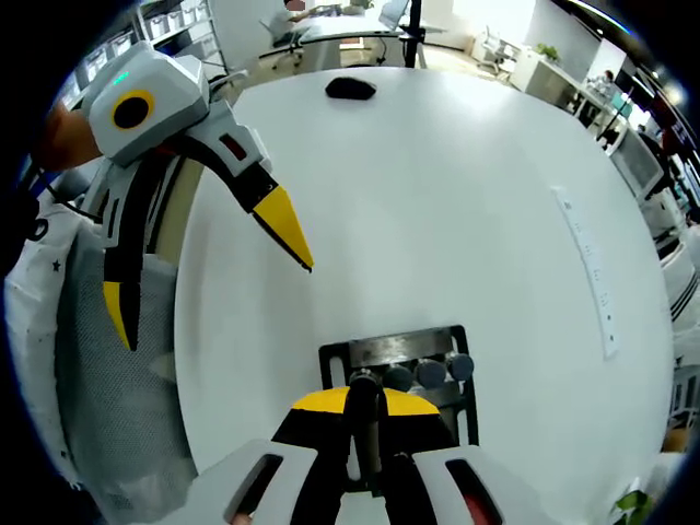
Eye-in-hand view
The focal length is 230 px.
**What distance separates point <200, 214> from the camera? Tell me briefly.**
It's roughly 25 centimetres from the lens.

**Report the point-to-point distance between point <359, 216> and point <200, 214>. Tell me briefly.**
It comes to 22 centimetres.

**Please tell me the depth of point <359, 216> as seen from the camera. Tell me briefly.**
Point <359, 216> sits about 25 centimetres away.

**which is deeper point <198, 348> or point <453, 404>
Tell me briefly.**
Point <198, 348> is the farther one.

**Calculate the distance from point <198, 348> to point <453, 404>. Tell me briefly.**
Estimated: 25 centimetres.

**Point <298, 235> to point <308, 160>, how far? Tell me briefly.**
About 21 centimetres, straight-line.

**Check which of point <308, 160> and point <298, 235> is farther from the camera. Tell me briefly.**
Farther: point <308, 160>

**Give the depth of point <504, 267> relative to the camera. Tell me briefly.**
About 23 centimetres from the camera.

